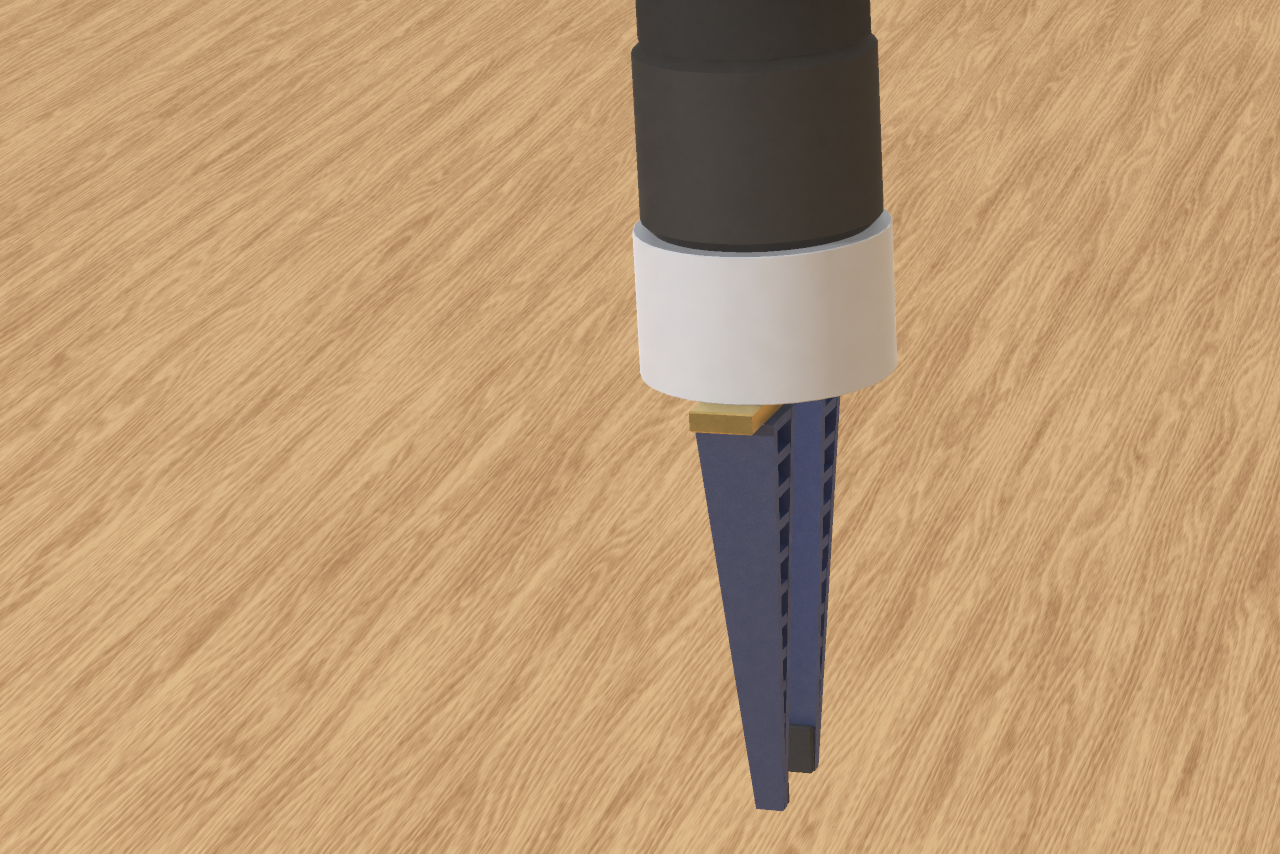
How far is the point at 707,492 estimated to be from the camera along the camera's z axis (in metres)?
1.086

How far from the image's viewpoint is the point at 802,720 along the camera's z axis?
1.146m

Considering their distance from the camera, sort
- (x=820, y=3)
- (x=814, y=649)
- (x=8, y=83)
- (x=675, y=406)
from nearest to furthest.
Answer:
(x=820, y=3)
(x=814, y=649)
(x=675, y=406)
(x=8, y=83)

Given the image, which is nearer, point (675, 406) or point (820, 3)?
point (820, 3)

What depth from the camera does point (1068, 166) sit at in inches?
108.71

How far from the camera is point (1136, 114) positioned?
2896 millimetres

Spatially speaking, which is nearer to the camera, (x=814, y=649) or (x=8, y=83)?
(x=814, y=649)

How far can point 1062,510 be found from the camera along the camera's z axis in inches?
83.27

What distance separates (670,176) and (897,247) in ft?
4.989

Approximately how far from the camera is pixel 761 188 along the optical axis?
1.052 meters

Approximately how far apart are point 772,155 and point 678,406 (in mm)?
1224

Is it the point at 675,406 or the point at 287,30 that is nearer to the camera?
the point at 675,406

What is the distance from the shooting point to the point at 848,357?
42.16 inches

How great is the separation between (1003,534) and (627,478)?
214 millimetres

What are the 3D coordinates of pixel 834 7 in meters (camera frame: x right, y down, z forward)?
(0.051, -0.111, 1.048)

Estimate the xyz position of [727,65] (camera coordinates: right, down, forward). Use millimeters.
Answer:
(23, -95, 1045)

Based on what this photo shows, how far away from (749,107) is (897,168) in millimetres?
1717

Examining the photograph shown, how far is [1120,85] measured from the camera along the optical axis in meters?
2.976

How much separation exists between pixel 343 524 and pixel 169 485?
0.114m

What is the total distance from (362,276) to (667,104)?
57.55 inches

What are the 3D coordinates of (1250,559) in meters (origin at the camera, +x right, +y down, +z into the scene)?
(0.315, 0.068, 2.048)

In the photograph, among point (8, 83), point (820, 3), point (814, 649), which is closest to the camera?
point (820, 3)

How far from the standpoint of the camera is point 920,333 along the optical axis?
2.403 meters
